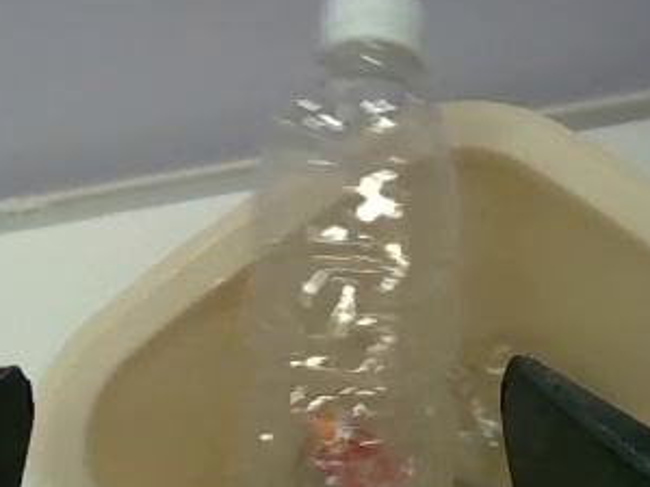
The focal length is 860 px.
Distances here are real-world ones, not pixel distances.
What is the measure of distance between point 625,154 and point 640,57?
73mm

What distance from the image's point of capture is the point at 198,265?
0.270 metres

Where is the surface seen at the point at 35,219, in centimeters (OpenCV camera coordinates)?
(-22.5, -1.9, 65.9)

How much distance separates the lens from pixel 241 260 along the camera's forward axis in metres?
0.275

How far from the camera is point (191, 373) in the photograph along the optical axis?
286mm

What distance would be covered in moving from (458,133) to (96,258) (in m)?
0.397

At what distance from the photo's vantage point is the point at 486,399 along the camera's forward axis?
13.40 inches

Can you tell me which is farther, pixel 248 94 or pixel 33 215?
pixel 33 215

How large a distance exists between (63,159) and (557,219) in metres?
0.458

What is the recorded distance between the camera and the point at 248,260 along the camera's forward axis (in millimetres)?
275

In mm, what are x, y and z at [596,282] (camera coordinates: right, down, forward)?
(92, 13, 292)

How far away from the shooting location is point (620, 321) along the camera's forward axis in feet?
0.972

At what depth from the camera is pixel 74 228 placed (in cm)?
64.0

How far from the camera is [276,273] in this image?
0.280 meters

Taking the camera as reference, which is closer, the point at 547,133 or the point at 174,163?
the point at 547,133

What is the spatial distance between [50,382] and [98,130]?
0.404m

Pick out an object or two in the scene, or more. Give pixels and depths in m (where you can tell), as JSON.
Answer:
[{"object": "white-capped plastic bottle", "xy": [352, 397]}, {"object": "bin", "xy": [616, 256], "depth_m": 0.275}]
